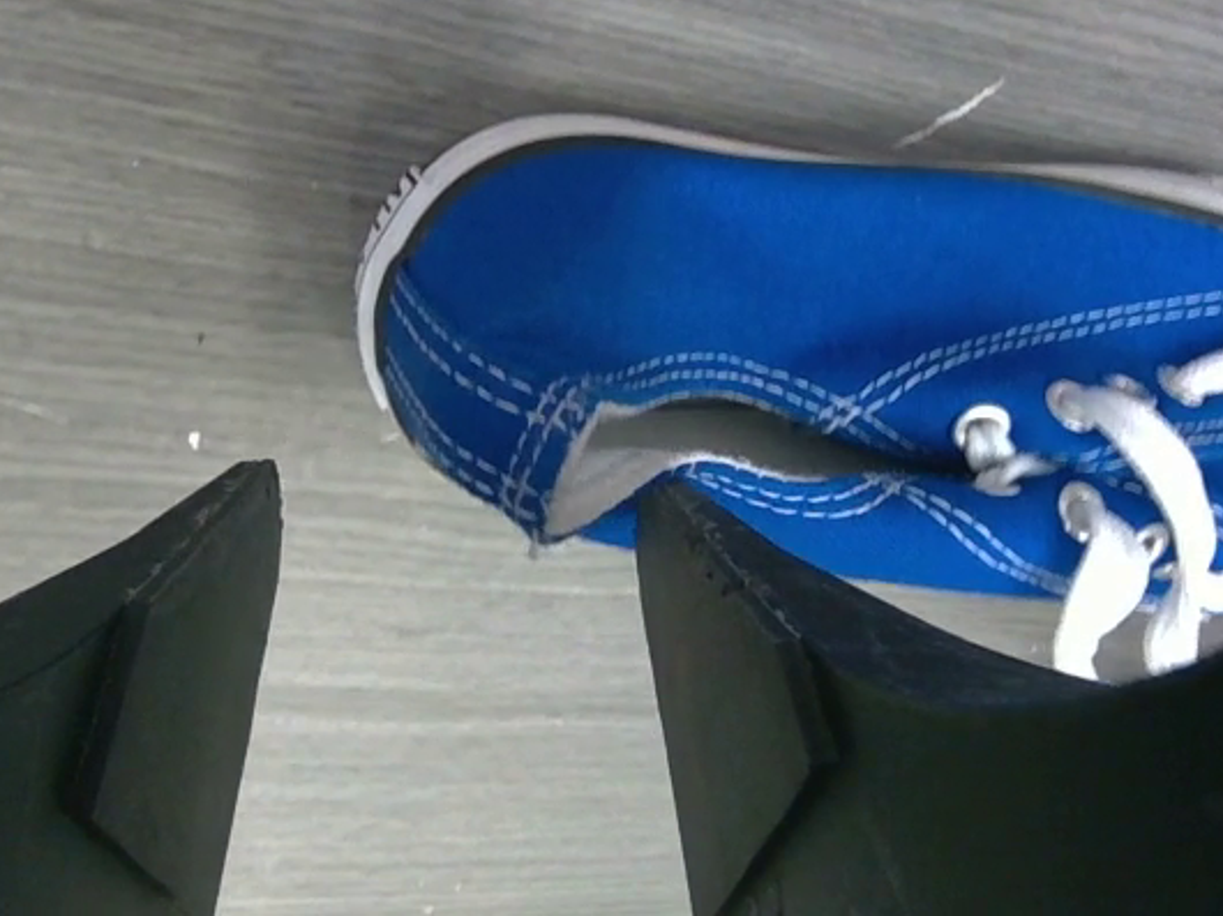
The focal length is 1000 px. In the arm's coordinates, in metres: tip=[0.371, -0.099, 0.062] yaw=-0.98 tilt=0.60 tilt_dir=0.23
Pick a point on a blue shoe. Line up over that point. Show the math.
Blue shoe: at (1064, 384)
Spot straight below the gripper: (443, 477)
Gap right in the image ≈ 0.112 m
Gap up in the image ≈ 0.007 m
Image right, in the arm's axes = (cos(yaw), sin(yaw)) = (cos(-0.98), sin(-0.98)) = (0.557, -0.830)
Image up, in the arm's axes = (-sin(yaw), cos(yaw)) = (0.830, 0.557)
Move = gap right * image right + gap up * image up = 0.112 * (0.557, -0.830) + 0.007 * (0.830, 0.557) = (0.068, -0.089) m
Goal = tip + move = (0.371, -0.099) + (0.068, -0.089) = (0.439, -0.188) m
Length of the move = sqrt(0.068^2 + (-0.089)^2) = 0.112 m
Lined up already (within 0.02 m)? 0.112 >= 0.02, so no
